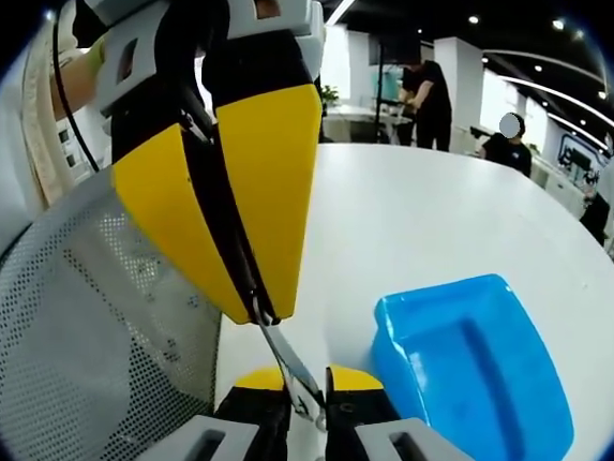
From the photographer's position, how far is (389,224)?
0.30 metres

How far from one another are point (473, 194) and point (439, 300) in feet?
1.32

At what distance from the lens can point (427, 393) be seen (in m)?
0.11

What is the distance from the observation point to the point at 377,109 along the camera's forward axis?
1587mm

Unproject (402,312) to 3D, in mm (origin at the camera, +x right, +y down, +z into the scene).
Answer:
(64, 53, 134)

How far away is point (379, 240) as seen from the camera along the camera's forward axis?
0.27 m

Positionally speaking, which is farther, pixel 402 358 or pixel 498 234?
pixel 498 234

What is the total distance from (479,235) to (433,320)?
8.55 inches

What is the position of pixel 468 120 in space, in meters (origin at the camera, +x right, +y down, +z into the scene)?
(2.637, -1.917, 2.725)

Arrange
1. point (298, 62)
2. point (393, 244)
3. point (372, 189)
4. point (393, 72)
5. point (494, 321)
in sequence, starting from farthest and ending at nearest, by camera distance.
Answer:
point (393, 72) > point (372, 189) > point (393, 244) > point (494, 321) > point (298, 62)

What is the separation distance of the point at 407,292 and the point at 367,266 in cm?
9.8

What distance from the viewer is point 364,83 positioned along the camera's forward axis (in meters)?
3.42

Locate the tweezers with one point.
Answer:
(284, 357)

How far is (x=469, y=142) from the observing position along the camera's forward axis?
248.2 centimetres

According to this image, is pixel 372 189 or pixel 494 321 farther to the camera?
pixel 372 189

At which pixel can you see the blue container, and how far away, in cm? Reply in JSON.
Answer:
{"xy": [465, 380], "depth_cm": 11.4}

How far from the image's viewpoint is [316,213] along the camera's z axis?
321 mm

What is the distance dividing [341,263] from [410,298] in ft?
0.36

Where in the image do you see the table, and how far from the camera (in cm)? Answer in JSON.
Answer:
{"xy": [422, 207], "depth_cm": 33.9}

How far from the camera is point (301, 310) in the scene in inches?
7.38
